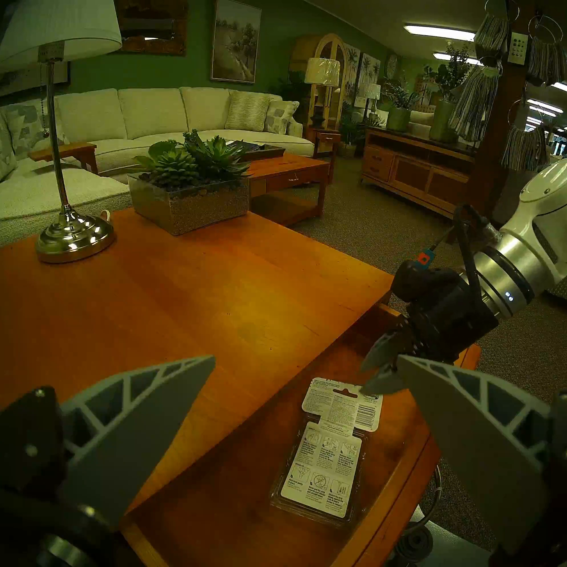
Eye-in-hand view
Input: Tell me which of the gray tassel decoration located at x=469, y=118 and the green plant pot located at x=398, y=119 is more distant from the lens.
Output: green plant pot
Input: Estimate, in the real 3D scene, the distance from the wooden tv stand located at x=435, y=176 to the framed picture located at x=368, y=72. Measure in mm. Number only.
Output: 3795
